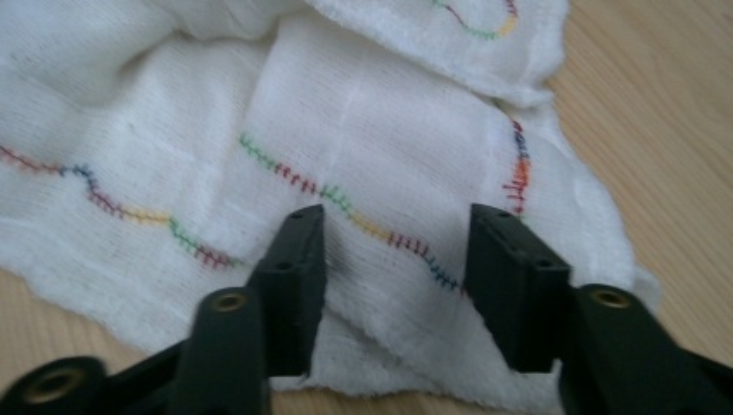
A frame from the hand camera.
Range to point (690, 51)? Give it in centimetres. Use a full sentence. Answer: Point (690, 51) sits 17.8 centimetres from the camera.
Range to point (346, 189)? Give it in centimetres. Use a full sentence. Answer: Point (346, 189) sits 10.0 centimetres from the camera.
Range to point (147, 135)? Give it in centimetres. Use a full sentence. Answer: Point (147, 135) sits 10.0 centimetres from the camera.
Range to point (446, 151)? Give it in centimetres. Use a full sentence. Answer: Point (446, 151) sits 10.6 centimetres from the camera.
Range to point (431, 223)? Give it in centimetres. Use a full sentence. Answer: Point (431, 223) sits 9.9 centimetres from the camera.
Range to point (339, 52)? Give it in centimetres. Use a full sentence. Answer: Point (339, 52) sits 11.1 centimetres from the camera.
